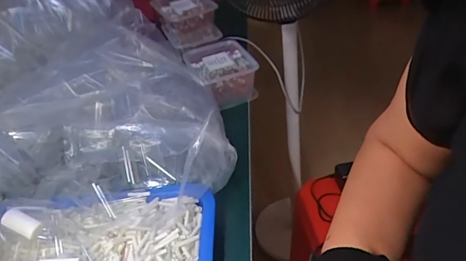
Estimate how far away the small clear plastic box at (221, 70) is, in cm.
76.6
